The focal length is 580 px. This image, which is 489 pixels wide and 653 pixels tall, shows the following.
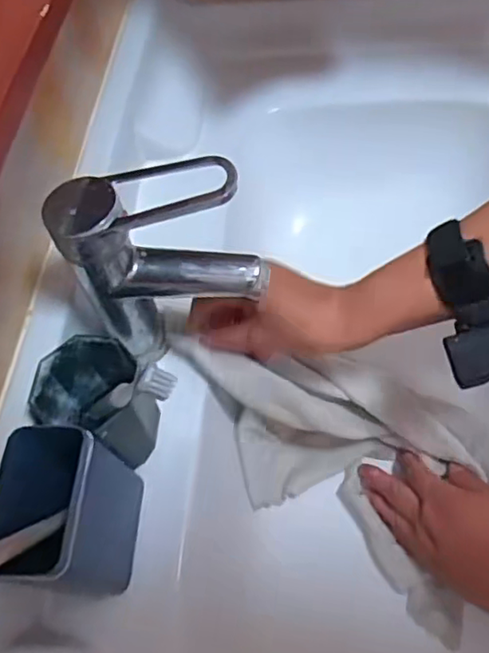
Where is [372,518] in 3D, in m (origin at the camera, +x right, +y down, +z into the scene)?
(0.108, 0.147, 0.507)

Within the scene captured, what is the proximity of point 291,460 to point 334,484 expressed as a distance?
0.043 m

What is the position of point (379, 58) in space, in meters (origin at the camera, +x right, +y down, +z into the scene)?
(0.151, -0.299, 0.590)

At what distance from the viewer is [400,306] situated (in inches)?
14.60

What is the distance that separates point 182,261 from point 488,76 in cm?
41.2

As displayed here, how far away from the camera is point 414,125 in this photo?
0.563 meters

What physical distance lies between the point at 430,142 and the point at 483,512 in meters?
0.343

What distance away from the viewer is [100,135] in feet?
1.632

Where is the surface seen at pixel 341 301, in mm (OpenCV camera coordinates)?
(68, -21, 395)

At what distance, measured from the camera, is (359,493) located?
1.695 ft

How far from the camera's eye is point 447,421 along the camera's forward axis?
0.485 meters

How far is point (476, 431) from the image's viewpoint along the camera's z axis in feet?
1.576

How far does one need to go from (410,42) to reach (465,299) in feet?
1.219

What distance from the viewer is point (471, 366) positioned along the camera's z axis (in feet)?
1.192

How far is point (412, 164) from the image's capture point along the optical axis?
56.8 cm

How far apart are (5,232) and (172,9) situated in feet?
1.174

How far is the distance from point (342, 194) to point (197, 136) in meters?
0.161

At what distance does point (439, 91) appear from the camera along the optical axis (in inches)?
22.10
